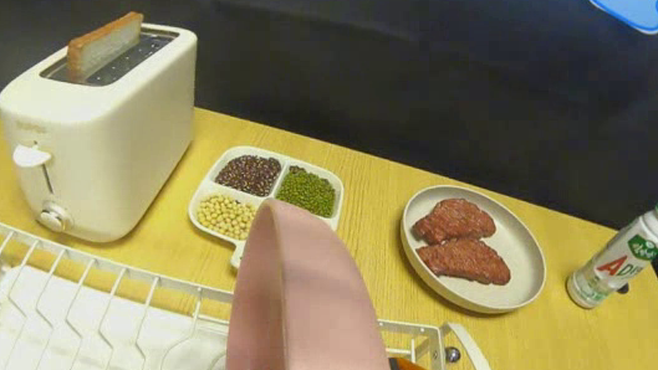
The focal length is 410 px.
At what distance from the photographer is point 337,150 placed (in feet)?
1.971

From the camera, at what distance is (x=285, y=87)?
617 millimetres

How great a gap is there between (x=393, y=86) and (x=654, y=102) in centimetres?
45.4

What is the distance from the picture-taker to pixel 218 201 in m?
0.434

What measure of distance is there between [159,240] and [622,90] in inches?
27.46

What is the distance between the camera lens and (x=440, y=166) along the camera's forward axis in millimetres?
672

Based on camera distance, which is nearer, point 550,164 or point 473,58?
point 473,58

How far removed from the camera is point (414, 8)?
1.689 ft

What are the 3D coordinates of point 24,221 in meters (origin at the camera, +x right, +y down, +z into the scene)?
(-0.329, 0.039, 0.347)

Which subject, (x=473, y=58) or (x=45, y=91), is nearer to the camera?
(x=45, y=91)

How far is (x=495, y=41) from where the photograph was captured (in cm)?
52.6

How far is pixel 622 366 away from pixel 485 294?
22.3 centimetres

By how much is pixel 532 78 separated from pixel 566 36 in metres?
0.096

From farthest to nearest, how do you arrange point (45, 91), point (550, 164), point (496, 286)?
1. point (550, 164)
2. point (496, 286)
3. point (45, 91)

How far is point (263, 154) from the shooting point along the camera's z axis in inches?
20.87

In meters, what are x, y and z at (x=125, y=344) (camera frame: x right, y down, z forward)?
(-0.166, 0.142, 0.273)

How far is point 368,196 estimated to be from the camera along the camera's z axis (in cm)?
52.4

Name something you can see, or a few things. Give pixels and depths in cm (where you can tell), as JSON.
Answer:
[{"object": "pink plate", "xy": [312, 327]}, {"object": "white toaster", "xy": [101, 134], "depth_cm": 27.9}, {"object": "small bottle", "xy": [623, 255], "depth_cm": 37.5}, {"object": "white wire dish rack", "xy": [51, 351]}]
